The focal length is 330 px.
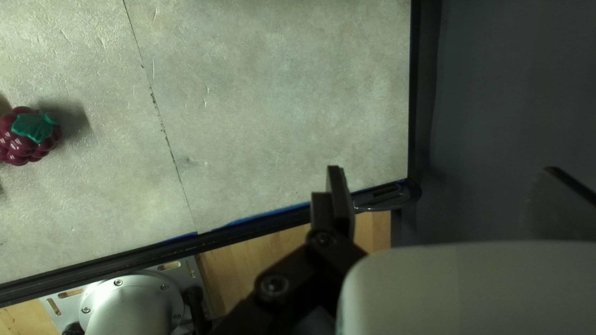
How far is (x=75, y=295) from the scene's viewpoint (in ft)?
1.362

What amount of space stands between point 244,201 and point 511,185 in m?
0.328

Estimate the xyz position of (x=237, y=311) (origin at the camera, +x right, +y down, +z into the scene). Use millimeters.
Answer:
(-17, 40, 91)

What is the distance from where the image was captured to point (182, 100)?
36.1cm

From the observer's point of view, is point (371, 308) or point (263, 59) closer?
point (371, 308)

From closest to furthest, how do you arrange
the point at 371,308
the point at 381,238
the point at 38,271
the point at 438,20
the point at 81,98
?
the point at 371,308, the point at 81,98, the point at 38,271, the point at 438,20, the point at 381,238

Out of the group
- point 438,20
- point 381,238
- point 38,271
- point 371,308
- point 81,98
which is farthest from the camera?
point 381,238

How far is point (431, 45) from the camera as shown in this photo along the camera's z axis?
456 mm

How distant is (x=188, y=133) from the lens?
377 mm

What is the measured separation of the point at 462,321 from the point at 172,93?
35.3cm

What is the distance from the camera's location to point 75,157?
35.4cm

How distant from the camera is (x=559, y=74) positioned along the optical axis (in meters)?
0.316

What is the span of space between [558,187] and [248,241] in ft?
1.258

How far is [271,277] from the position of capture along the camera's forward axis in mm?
97

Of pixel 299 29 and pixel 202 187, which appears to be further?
pixel 202 187

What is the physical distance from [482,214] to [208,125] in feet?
1.236

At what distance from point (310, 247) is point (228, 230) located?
0.351 meters

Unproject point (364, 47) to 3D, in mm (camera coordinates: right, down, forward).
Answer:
(80, -143, 394)

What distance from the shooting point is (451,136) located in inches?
18.55

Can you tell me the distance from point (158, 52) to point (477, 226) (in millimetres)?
459

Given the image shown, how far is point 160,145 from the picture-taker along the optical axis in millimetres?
374

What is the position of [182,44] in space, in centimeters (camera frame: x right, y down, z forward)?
(-11.8, -12.7, 34.0)
